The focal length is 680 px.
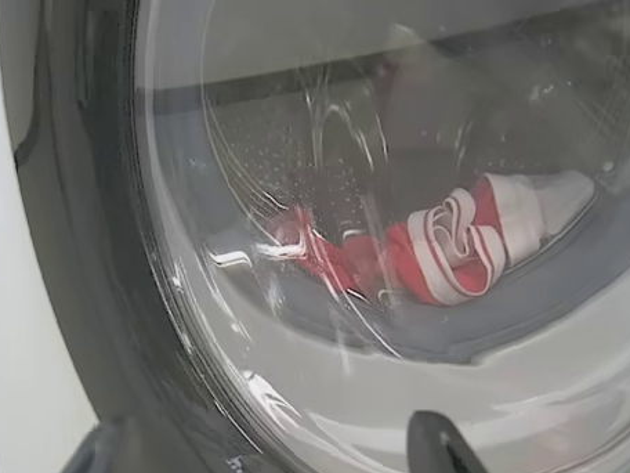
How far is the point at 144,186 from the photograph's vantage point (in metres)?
0.415

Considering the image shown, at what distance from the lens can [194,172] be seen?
1.415ft

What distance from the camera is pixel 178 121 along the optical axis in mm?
415

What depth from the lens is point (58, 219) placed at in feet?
1.291

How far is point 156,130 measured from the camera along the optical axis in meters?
0.413

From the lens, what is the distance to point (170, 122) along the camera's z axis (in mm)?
414

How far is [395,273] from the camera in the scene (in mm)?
490

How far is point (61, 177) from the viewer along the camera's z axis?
1.266 feet
